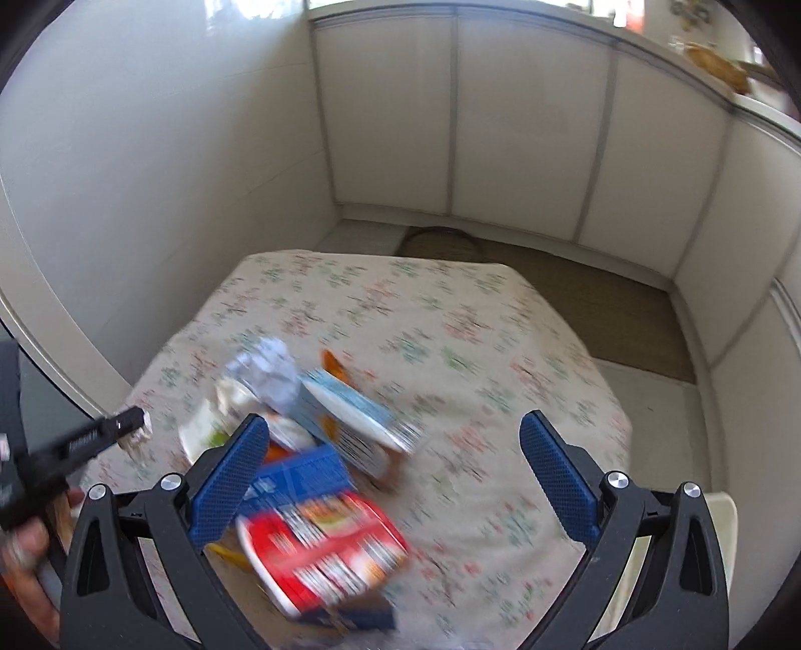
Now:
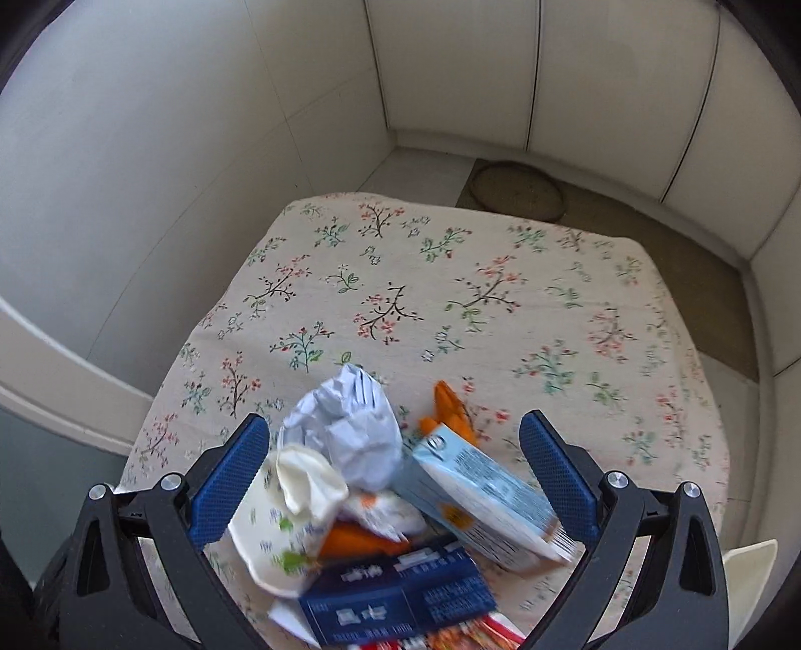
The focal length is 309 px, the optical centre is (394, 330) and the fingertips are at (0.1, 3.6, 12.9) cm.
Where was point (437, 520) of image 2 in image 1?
[321, 438]
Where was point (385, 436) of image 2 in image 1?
[286, 373]
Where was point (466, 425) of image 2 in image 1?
[343, 377]
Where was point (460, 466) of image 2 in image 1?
[331, 388]
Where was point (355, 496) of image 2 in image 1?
[265, 412]
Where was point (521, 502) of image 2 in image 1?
[369, 409]
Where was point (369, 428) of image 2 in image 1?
[275, 362]
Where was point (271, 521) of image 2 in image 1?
[208, 425]
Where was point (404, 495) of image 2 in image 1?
[300, 422]
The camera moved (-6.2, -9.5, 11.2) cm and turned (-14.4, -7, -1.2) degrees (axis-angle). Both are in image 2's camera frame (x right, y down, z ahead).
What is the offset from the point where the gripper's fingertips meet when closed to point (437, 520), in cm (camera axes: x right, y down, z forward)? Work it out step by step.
In image 1: (321, 438)
Lens distortion: too large to triangulate
Estimated depth ≈ 17.4 cm
Right of the camera ≈ 2.9 cm
Down from the camera ≈ 12.5 cm
Offset = (right, down, depth) - fingertips = (2.9, 12.5, 17.4) - (0.1, 3.6, 12.9) = (2.8, 8.9, 4.5) cm
Would closing now pinch that exact spot? no
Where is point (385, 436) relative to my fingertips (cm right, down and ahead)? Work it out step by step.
In image 1: (286, 373)
Lens distortion: small
Corrected for the turn = (286, 373) rotated by (14.4, 7, 1.2) degrees = (327, 293)
Disparity in y = 293 - 436 = -143 px
Pixels from centre = 293 - 330 = -37 px
Depth = (focal length × move down - pixels from centre × move ahead) / disparity = (309 × (-9.5) - (-37) × 11.2) / (-143) = (-2935.5 - (-414.4)) / (-143) = -2521.1 / (-143) = 17.6 cm
Right of the camera ≈ -0.5 cm
Down from the camera ≈ 6.3 cm
Offset = (right, down, depth) - fingertips = (-0.5, 6.3, 17.6) - (0.1, 3.6, 12.9) = (-0.6, 2.7, 4.7) cm
Would closing now pinch that exact spot? no
